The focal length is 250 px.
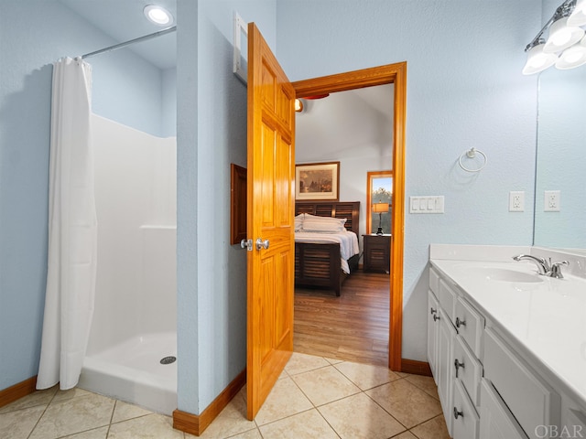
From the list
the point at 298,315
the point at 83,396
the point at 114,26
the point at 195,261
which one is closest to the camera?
the point at 195,261

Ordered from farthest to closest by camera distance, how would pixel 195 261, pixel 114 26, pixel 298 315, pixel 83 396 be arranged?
1. pixel 298 315
2. pixel 114 26
3. pixel 83 396
4. pixel 195 261

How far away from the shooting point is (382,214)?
5.47m

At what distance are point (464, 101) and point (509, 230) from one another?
2.90ft

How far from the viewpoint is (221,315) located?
1393mm

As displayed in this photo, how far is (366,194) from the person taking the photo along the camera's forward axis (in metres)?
5.53

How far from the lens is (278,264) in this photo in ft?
5.59

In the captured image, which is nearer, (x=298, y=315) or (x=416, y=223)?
(x=416, y=223)

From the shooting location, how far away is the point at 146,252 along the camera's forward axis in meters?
2.15

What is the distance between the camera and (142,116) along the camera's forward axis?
2.38m

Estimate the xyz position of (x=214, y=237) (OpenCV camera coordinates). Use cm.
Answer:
(-41, 9, 133)

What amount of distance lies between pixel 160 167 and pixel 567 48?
9.18 feet

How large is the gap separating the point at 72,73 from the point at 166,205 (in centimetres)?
105

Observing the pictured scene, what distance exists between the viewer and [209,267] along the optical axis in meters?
1.29

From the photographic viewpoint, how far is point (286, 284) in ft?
6.19

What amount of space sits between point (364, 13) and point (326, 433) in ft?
8.59

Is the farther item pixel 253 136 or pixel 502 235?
pixel 502 235

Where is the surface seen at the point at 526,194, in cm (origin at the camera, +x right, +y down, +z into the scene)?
(146, -16, 159)

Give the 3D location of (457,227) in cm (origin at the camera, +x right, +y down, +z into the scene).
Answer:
(110, 5, 170)

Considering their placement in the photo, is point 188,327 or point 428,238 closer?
point 188,327

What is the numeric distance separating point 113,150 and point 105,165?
135 millimetres

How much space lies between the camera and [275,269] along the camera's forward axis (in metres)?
1.63

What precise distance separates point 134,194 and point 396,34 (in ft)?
7.55
